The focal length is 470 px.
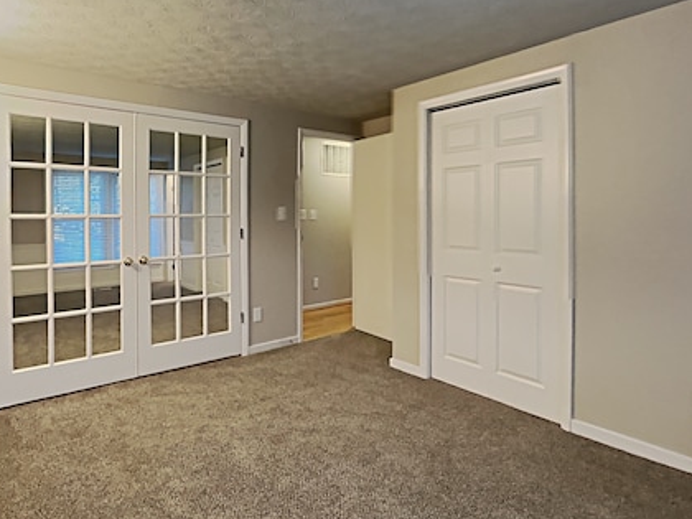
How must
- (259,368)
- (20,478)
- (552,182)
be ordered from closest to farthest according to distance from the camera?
(20,478) → (552,182) → (259,368)

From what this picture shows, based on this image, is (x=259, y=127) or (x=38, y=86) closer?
(x=38, y=86)

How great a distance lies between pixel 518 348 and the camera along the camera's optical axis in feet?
10.5

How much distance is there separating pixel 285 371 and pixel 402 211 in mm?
1581

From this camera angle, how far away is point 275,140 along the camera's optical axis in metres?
4.22

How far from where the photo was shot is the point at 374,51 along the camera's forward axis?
290cm

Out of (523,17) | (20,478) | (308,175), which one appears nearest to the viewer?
(20,478)

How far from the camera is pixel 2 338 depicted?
9.23 ft

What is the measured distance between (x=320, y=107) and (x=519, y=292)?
2444 mm

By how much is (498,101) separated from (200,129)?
88.5 inches

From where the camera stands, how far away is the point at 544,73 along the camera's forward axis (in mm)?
2920

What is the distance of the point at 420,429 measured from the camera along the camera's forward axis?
2.84m

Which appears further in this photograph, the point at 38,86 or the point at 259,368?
the point at 259,368

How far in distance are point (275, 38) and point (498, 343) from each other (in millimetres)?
2411

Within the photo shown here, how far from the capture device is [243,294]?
13.3 feet

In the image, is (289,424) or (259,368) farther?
(259,368)

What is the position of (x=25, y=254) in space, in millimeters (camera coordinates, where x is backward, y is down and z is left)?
(-2884, -33, 2141)

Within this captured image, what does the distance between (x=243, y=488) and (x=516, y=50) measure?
9.64 ft

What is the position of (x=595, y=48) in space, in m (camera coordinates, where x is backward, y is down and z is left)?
(-2.73, -1.17, -1.36)

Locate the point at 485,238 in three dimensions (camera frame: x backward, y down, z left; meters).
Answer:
(-3.32, -0.15, -0.93)

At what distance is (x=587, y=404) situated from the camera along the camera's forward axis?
2893 millimetres

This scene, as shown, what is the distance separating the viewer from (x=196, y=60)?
2.88m

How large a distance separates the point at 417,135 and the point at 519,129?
30.4 inches
